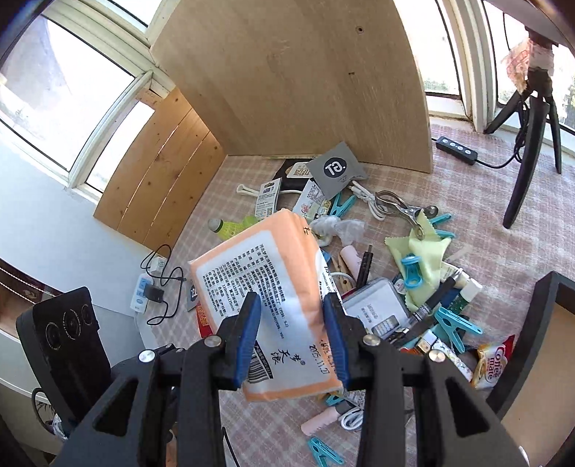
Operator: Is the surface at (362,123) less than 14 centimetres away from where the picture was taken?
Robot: no
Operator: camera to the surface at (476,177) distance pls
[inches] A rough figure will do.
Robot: 9 inches
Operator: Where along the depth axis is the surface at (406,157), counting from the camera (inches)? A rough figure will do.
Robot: 11 inches
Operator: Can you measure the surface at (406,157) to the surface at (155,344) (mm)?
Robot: 699 millimetres
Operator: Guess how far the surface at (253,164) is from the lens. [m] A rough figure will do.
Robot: 0.53 metres
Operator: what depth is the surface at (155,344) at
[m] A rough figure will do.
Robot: 0.48 metres
